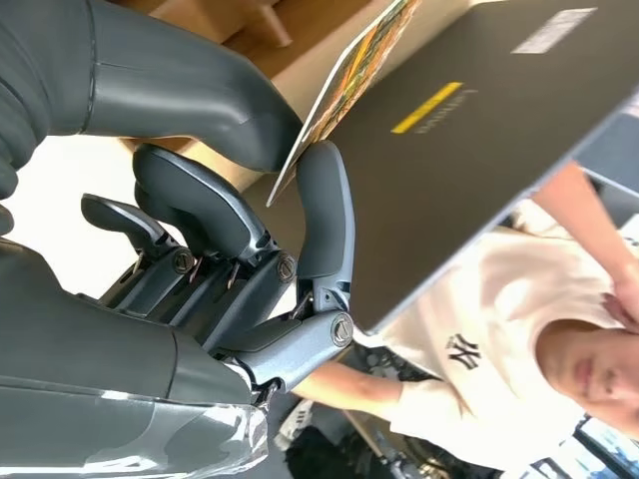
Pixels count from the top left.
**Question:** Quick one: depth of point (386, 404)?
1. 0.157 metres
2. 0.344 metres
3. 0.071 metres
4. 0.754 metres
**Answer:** 4

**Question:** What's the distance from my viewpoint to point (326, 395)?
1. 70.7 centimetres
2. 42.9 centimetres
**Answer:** 1

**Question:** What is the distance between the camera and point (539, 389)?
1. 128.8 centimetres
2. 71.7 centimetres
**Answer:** 2

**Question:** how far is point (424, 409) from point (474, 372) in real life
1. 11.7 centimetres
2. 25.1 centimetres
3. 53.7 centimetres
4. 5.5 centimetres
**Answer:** 1

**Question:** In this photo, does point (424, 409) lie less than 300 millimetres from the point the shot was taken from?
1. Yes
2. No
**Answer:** 2

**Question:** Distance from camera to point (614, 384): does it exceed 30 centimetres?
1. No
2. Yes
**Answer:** 2

